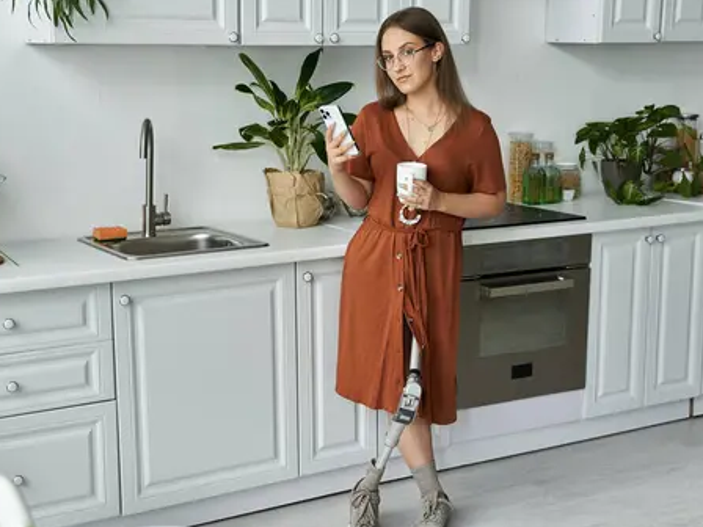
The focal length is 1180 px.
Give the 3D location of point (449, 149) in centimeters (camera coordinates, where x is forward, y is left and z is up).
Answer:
(326, -27, 31)

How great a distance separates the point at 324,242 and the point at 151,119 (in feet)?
2.30

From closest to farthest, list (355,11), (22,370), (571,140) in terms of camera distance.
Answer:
1. (22,370)
2. (355,11)
3. (571,140)

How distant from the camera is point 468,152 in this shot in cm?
327

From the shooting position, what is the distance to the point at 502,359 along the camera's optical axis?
12.8ft

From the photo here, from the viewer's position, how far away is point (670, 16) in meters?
4.43

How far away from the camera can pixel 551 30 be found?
4.48 meters

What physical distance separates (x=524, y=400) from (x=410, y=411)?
842 millimetres

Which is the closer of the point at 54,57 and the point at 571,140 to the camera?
the point at 54,57

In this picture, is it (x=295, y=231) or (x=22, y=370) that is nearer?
(x=22, y=370)

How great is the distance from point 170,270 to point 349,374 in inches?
24.7

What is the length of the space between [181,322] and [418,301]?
670mm

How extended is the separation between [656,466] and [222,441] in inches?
61.0

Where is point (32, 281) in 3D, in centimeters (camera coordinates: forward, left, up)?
(303, 83, -5)

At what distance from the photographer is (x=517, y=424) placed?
4007 millimetres

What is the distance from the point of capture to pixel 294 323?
351cm

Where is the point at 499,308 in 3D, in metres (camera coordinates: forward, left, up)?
(3.84, -0.48, -0.15)

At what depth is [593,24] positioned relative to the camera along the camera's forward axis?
4.30m

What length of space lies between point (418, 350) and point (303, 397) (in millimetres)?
440

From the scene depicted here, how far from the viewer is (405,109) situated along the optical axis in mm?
3336

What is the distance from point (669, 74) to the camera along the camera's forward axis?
490 cm

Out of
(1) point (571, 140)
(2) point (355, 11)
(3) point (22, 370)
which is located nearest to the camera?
(3) point (22, 370)
